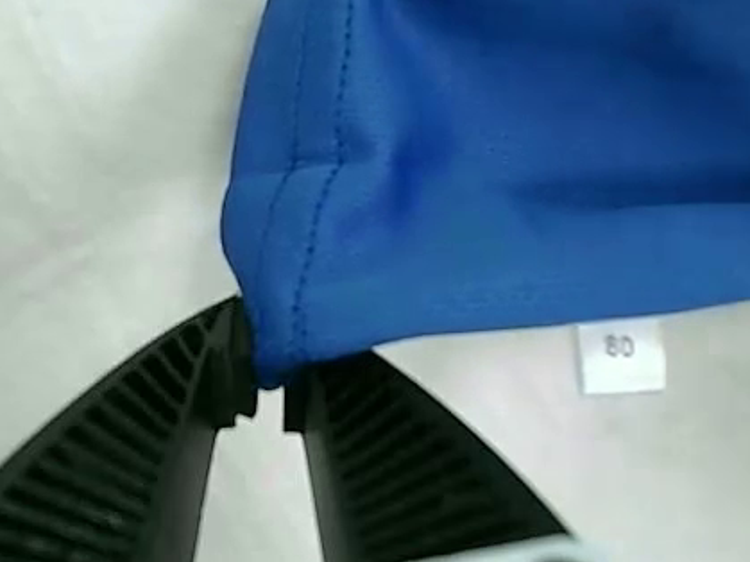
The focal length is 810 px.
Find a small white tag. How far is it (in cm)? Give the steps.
Location: (620, 353)
Opposite edges: (578, 359), (664, 353)
Size in pixels = √((664 − 578)² + (359 − 353)²) = 86 px
Real size ≈ 1.8 cm
Depth = focal length × real size ÷ size in pixels = 810 × 1.8 ÷ 86 = 17.0 cm
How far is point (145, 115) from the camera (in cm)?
16.3
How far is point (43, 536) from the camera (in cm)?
8.1
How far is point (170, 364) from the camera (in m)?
0.113
